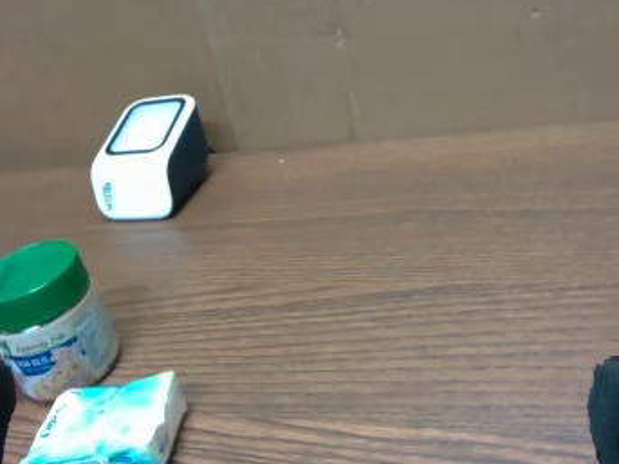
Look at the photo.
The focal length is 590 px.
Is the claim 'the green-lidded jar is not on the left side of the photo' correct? no
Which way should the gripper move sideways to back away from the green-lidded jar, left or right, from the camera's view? right
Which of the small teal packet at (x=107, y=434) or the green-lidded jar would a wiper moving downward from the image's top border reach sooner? the green-lidded jar
